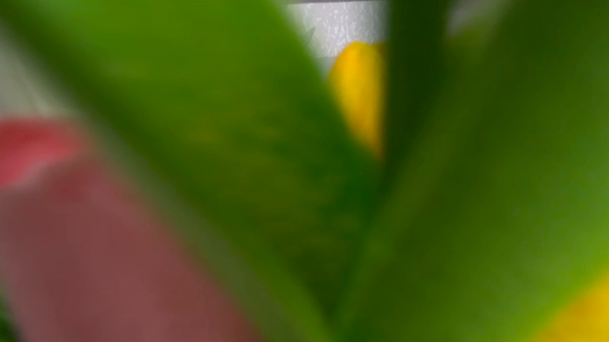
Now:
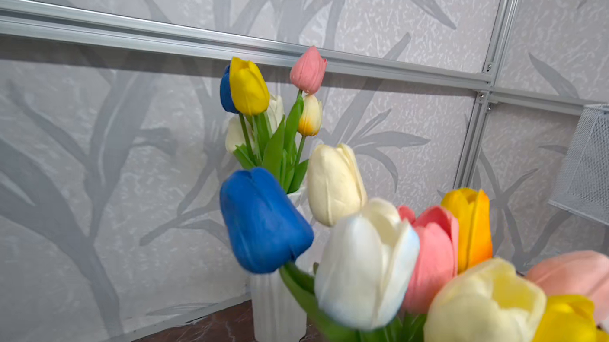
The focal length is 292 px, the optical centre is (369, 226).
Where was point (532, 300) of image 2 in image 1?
moved
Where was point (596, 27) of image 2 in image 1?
out of view
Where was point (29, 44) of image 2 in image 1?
out of view
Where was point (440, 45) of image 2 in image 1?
out of view
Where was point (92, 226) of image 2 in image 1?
out of view
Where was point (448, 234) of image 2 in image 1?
moved
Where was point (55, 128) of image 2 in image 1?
out of view
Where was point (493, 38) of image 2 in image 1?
out of view
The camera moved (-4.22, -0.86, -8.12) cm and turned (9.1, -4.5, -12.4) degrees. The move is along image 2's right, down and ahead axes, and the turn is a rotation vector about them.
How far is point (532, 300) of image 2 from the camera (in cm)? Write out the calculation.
Match in image 1: it moved, so can't triangulate
Depth by eye ≈ 10.4 cm
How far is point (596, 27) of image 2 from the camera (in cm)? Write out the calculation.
Match in image 1: out of view, so can't triangulate
Depth by eye ≈ 57.2 cm
